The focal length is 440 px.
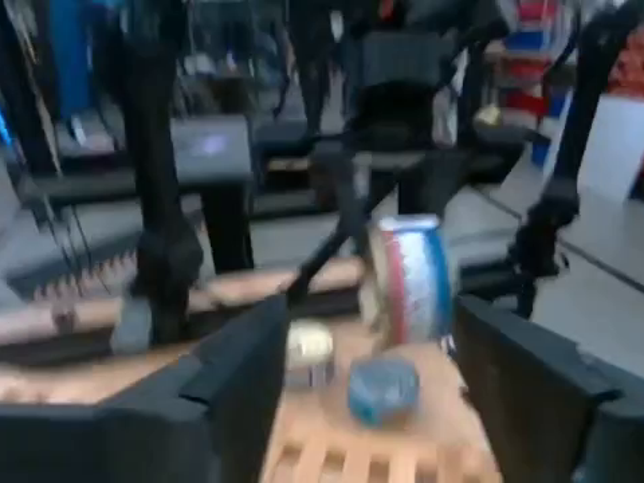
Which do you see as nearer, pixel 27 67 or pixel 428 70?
pixel 428 70

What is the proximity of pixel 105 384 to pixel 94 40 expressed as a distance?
0.410 m

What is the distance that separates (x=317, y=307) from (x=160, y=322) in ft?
0.766

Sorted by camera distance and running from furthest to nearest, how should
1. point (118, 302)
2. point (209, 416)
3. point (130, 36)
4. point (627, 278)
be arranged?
1. point (627, 278)
2. point (118, 302)
3. point (130, 36)
4. point (209, 416)

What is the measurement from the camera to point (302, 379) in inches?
22.25

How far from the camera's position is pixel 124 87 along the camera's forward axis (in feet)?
1.499

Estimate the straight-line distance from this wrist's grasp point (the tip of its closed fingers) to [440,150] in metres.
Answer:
0.214

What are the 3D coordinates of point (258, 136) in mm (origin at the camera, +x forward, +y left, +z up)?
(287, 42, 69)

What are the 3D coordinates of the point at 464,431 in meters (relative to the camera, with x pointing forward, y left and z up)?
(0.476, -0.159, -0.211)

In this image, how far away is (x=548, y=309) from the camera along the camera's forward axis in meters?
1.966

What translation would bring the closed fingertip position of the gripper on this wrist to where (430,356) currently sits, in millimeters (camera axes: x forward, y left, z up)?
(484, -136, -138)

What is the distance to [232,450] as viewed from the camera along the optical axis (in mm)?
68

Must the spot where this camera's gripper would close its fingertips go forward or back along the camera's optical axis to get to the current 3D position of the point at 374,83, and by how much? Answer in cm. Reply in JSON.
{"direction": "forward", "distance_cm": 16.8}

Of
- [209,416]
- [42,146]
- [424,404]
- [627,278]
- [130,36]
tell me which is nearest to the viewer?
[209,416]

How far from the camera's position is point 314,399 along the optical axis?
20.92 inches

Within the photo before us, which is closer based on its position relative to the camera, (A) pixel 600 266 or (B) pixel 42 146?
(B) pixel 42 146

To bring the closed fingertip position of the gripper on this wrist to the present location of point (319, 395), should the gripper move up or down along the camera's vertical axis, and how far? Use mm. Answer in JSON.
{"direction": "down", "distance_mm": 170}

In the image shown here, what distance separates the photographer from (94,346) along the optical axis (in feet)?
2.068

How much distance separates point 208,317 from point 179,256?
14.6 centimetres

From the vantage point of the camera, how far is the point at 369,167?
306 millimetres

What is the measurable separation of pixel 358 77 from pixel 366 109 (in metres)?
0.023

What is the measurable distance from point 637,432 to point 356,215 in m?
0.233

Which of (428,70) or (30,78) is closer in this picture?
(428,70)

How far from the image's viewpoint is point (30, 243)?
10.169ft

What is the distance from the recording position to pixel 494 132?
28.8 centimetres

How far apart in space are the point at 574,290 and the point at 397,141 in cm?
218.9

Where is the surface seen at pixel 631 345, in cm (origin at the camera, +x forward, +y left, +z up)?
(172.2, -126.3, -42.4)
